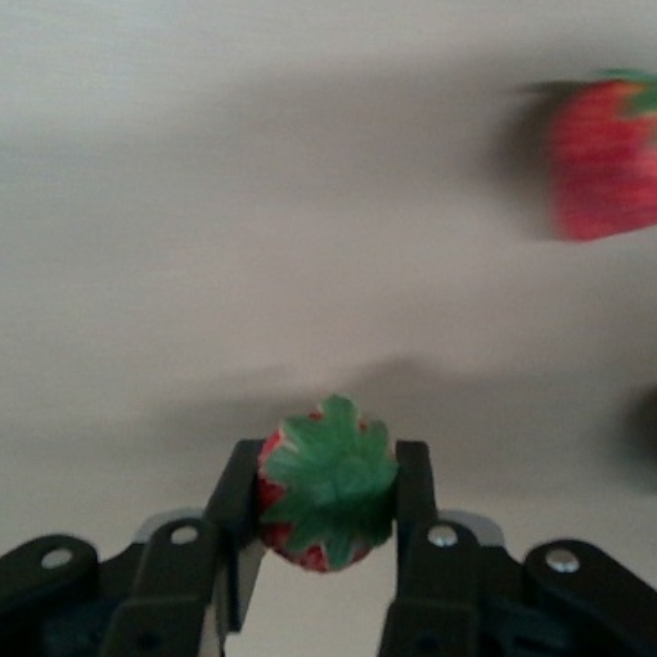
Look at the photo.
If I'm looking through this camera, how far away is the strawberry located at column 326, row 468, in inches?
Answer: 5.3 in
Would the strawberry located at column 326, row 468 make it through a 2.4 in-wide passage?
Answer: yep
